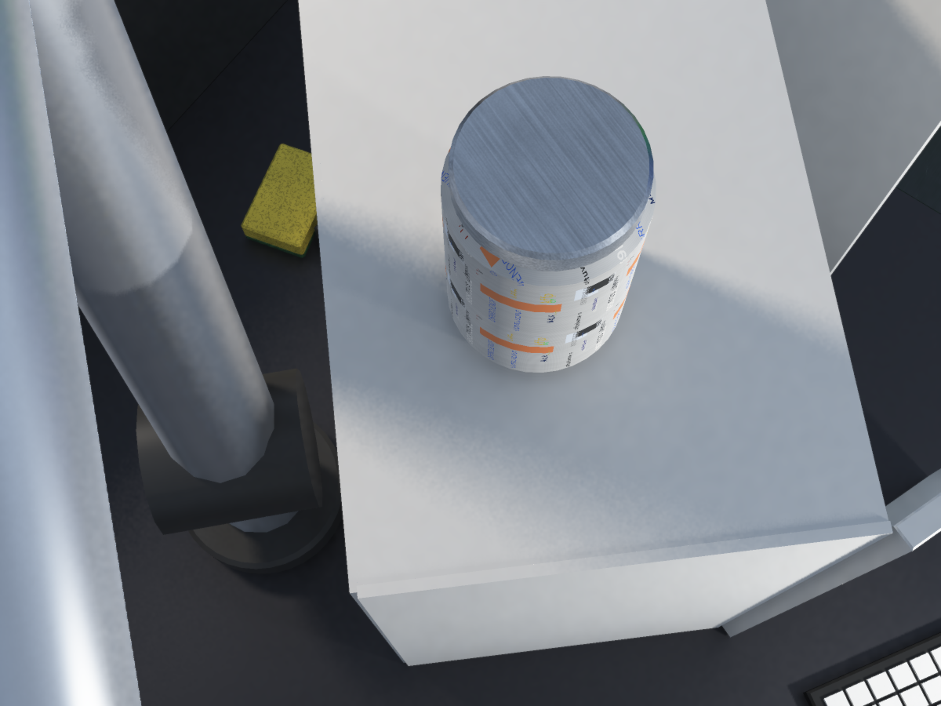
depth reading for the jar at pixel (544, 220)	458 millimeters
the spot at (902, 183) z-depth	1880 millimeters
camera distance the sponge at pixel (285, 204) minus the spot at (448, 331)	464 millimeters
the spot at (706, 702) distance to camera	941 millimeters
